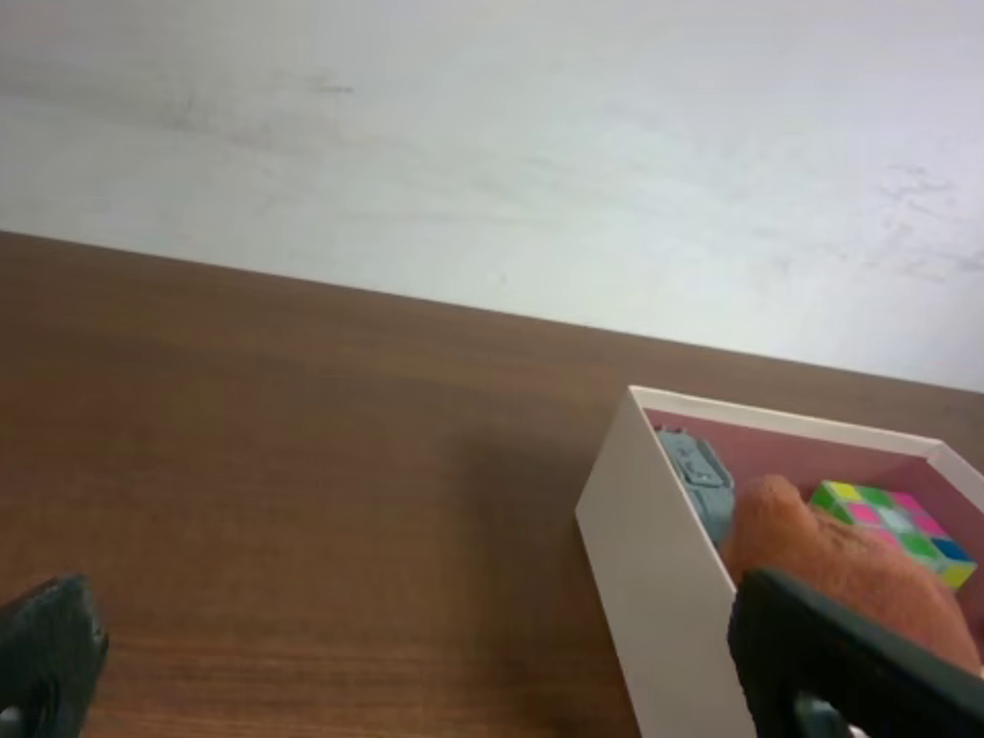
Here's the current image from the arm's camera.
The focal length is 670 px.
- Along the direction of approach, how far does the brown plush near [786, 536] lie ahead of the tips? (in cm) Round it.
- Roughly 13 cm.
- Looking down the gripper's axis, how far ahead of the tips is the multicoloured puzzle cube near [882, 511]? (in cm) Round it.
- It's 22 cm.
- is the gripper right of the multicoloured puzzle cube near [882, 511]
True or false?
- False
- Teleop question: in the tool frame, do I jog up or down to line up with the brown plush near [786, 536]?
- You'd move down.
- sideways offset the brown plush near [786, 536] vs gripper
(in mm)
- Maybe 139 mm right.
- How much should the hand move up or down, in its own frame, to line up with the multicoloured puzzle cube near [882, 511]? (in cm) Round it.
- Move the gripper 16 cm down.
